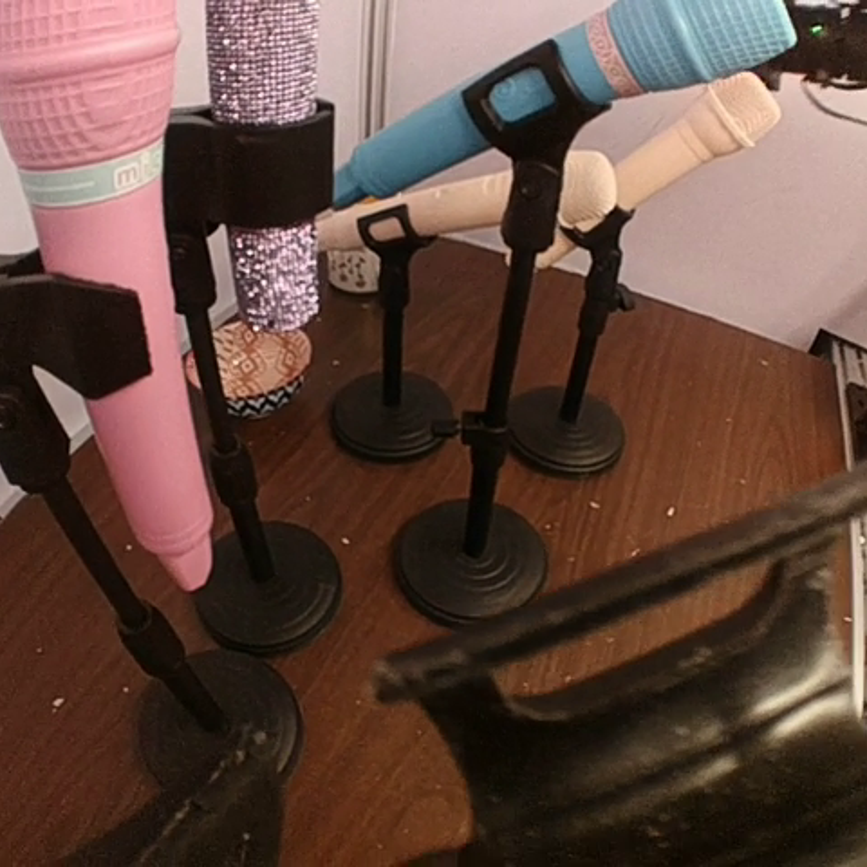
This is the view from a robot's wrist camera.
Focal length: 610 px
- L/R of the purple microphone at (x=261, y=40) w.r.t. gripper: Left.
- tool-frame up/down offset to the purple microphone at (x=261, y=40): 14 centimeters up.
- estimated depth of the purple microphone at (x=261, y=40): 16 centimeters.
